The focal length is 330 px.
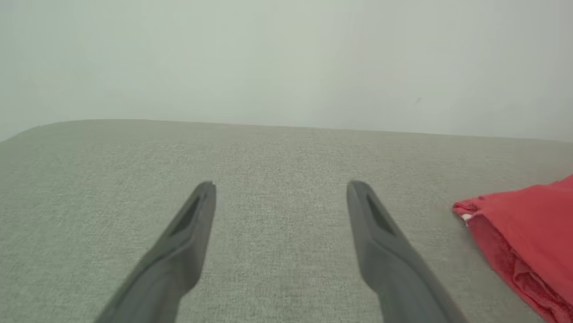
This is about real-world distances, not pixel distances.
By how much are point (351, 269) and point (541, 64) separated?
593 millimetres

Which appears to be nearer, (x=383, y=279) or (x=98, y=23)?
(x=383, y=279)

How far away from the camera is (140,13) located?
52.9 cm

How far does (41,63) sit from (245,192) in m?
0.519

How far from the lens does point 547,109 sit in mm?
614

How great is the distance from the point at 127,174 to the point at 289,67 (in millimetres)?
355

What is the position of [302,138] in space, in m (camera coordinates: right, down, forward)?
(0.020, -0.027, 0.394)

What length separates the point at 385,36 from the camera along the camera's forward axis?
0.555m

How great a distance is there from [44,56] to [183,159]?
42.2 cm

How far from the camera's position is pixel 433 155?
37.4 centimetres

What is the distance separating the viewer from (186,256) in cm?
8.1

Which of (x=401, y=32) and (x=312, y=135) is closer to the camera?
(x=312, y=135)

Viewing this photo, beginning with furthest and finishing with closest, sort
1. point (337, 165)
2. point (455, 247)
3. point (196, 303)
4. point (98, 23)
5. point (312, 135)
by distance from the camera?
1. point (98, 23)
2. point (312, 135)
3. point (337, 165)
4. point (455, 247)
5. point (196, 303)

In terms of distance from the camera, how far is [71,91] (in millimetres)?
584

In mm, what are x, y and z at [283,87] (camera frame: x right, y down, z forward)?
(-5, -131, 590)

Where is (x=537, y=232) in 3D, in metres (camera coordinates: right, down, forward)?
(0.177, 0.050, 0.224)

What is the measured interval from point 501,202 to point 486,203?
11 mm

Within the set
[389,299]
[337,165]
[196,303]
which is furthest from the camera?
[337,165]

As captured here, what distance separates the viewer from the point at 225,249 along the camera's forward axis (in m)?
0.229

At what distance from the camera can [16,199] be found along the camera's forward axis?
0.899ft

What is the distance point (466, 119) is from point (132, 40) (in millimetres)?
614

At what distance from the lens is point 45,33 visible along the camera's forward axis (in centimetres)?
53.8

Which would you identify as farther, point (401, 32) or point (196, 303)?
point (401, 32)
